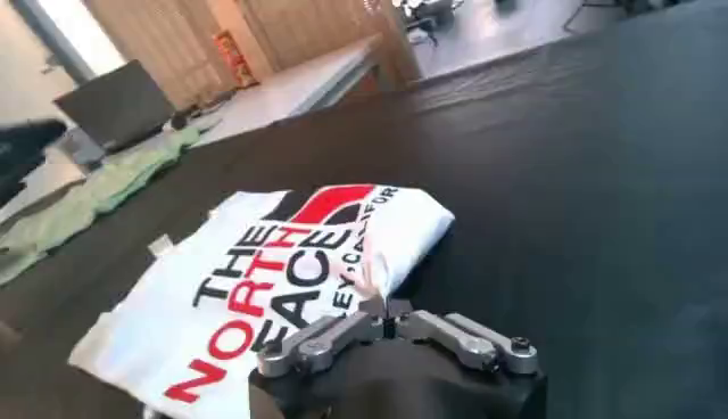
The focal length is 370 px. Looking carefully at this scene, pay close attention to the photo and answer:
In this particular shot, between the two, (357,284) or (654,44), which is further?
(654,44)

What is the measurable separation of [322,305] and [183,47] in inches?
75.45

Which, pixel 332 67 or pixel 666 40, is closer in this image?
pixel 666 40

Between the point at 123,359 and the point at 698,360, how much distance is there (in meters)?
0.342

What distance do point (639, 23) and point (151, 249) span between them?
643mm

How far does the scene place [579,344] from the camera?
6.43 inches

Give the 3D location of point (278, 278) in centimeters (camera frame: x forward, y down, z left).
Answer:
(27.8, 4.8, 6.7)

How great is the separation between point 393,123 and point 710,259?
363 mm

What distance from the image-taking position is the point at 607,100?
30.7cm

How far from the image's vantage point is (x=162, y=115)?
1445 millimetres

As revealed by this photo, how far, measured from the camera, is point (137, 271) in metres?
0.454

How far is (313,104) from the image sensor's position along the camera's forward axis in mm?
834

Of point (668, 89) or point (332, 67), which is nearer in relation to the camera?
point (668, 89)

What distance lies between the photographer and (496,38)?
11.775ft

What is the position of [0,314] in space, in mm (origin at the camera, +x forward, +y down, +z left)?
(536, 146, 534)

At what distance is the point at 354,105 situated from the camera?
624mm

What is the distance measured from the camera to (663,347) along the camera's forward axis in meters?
0.148

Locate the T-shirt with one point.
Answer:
(273, 268)
